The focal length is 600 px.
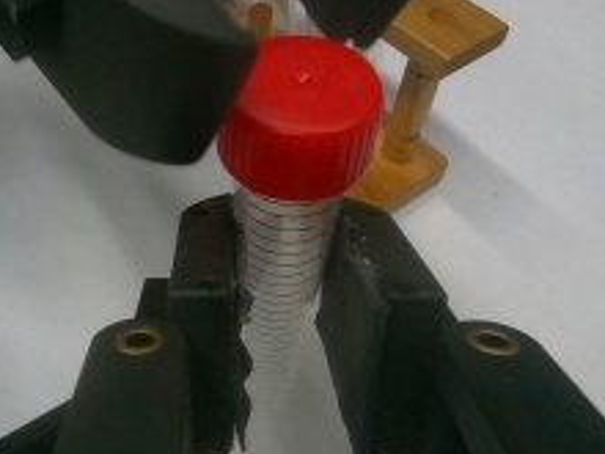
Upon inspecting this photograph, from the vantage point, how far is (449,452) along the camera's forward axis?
0.075 m

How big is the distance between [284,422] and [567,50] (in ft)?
0.919

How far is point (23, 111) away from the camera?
288 mm

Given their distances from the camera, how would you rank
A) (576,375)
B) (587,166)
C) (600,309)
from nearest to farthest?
(576,375), (600,309), (587,166)

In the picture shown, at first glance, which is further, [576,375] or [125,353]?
[576,375]

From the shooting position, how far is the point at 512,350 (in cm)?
7.3

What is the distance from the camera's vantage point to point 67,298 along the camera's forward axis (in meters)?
0.229

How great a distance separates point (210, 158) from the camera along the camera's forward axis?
0.284m

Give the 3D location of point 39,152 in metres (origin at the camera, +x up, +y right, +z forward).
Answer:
(0.036, -0.126, 0.273)

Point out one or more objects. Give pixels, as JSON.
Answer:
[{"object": "red-capped tube", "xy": [298, 163]}]

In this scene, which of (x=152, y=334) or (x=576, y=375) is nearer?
(x=152, y=334)

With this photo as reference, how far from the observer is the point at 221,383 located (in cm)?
7.6

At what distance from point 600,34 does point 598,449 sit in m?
0.382

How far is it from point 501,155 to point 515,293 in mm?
80

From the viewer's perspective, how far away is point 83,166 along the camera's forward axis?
0.271 m

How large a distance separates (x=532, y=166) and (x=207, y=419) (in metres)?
0.264

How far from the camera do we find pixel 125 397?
0.195 feet

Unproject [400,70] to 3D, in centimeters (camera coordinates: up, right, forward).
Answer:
(8.7, 5.3, 34.1)
